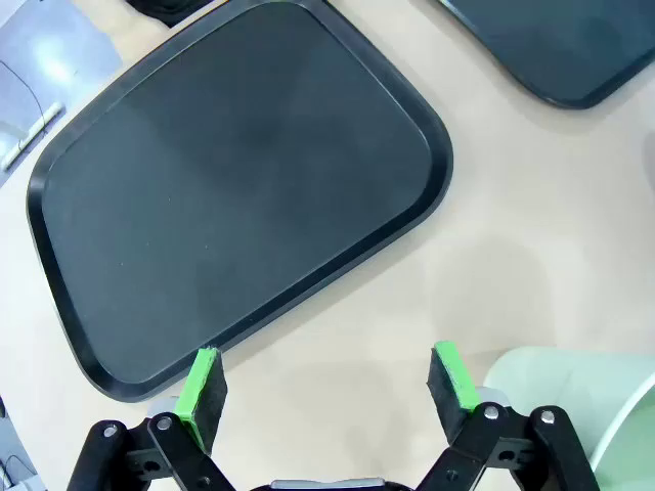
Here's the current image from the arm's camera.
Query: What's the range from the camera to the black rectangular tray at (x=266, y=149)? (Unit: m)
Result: I'd estimate 0.273 m.
